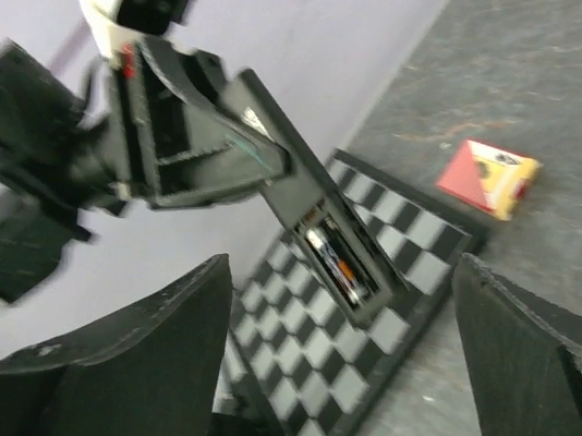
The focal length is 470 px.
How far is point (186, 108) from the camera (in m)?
0.273
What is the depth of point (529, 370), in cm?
8.9
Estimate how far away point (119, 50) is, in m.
0.276
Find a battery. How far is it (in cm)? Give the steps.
Pixel: (344, 270)
Edges: (316, 226), (366, 301)
Size in pixels = sqrt((366 - 316)^2 + (301 - 226)^2) = 90 px
Actual size: about 4.5 cm
Depth = focal length * actual size / size in pixels = 470 * 4.5 / 90 = 23.5 cm
